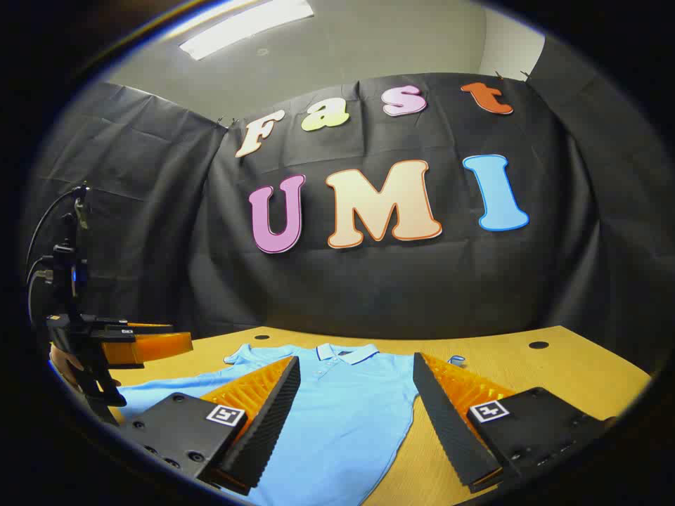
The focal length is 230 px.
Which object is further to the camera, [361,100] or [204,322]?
[204,322]

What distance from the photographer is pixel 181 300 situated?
901mm

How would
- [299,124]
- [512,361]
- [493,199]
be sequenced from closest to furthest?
[512,361] < [493,199] < [299,124]

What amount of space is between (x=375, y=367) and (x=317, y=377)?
136 mm

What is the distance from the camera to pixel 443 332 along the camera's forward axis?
618 mm

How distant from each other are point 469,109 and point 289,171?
0.85 m

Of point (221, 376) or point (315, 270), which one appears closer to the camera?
point (221, 376)

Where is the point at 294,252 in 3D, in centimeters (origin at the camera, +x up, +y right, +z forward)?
(0.2, -15.7, 81.7)

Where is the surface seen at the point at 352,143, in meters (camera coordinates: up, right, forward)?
(0.508, 0.052, 0.814)

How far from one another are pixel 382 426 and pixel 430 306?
484mm

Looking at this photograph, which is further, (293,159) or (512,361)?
(293,159)

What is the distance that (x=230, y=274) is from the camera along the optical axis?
93.5 centimetres

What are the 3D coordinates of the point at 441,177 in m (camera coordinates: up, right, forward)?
(0.292, 0.343, 0.657)

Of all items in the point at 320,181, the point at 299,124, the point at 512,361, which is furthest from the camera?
the point at 299,124

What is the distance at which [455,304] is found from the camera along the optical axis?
60.4cm

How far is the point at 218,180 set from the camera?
1020mm

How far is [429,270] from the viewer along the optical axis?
2.102 ft

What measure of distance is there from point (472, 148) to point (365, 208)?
484 mm

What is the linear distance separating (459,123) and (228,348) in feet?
4.05

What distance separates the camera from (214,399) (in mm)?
76

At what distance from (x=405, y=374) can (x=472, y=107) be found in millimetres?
1133

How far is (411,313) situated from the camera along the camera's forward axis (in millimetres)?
661

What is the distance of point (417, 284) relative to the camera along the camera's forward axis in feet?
2.15
